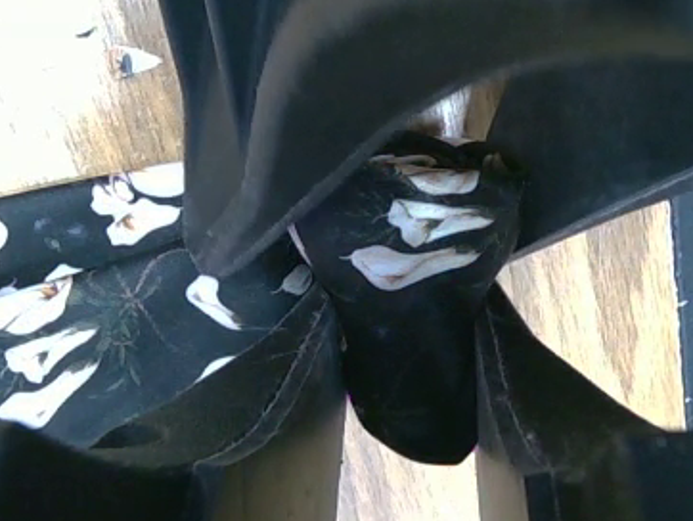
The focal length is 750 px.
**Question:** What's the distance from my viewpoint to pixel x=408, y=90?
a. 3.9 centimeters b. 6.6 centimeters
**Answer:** b. 6.6 centimeters

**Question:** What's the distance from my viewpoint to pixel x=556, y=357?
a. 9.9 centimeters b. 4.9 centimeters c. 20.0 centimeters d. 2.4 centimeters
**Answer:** a. 9.9 centimeters

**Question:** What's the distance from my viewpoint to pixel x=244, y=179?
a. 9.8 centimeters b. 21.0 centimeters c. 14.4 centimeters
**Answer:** a. 9.8 centimeters

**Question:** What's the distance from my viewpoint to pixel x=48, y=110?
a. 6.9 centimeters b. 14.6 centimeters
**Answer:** b. 14.6 centimeters

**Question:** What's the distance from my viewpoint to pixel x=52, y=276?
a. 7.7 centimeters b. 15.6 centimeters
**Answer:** b. 15.6 centimeters

